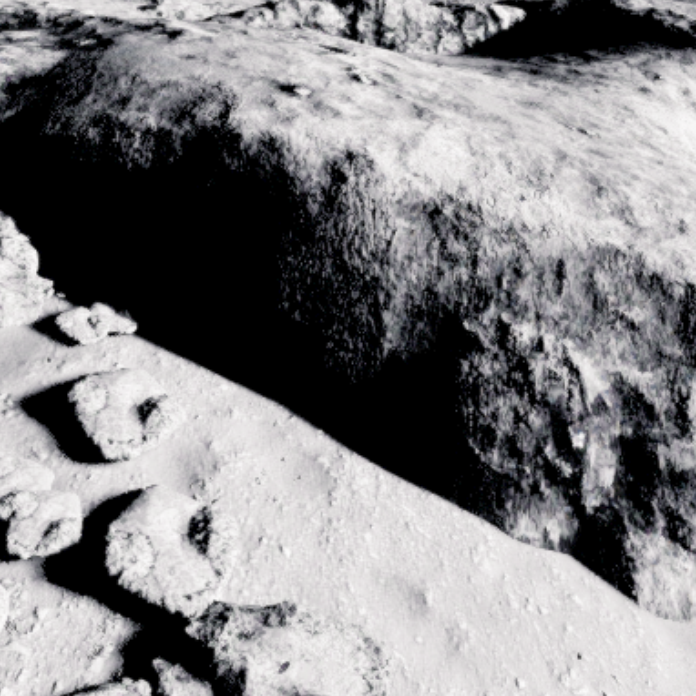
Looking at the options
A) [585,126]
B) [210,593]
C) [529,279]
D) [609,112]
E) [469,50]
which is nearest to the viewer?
[210,593]

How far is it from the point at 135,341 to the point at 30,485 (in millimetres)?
2049

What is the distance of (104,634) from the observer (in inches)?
162

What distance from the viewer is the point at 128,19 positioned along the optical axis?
356 inches

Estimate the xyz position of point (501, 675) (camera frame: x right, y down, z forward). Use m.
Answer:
(1.20, 2.46, 4.88)

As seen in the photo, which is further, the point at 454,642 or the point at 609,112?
the point at 609,112

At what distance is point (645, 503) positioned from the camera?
20.4ft

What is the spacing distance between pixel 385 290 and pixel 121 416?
2821mm

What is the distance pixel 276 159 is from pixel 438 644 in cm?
482

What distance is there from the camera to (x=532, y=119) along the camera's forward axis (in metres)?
9.03

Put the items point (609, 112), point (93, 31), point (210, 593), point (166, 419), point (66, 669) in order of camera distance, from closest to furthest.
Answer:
1. point (66, 669)
2. point (210, 593)
3. point (166, 419)
4. point (93, 31)
5. point (609, 112)

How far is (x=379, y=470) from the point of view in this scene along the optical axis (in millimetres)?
6093

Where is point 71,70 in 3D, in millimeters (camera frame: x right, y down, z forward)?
(-3657, -3721, 7396)

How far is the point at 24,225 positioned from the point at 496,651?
20.7ft

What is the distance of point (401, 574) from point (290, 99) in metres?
5.50

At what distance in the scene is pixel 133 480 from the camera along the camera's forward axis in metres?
5.03

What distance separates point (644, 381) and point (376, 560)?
140 inches

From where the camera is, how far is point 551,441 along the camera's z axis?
19.9ft

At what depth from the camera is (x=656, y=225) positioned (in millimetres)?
6907

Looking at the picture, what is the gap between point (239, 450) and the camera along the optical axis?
565 cm

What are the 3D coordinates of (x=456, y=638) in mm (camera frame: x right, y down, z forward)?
(873, 2238, 4980)

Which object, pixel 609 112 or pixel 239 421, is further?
pixel 609 112

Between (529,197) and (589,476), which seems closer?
(589,476)
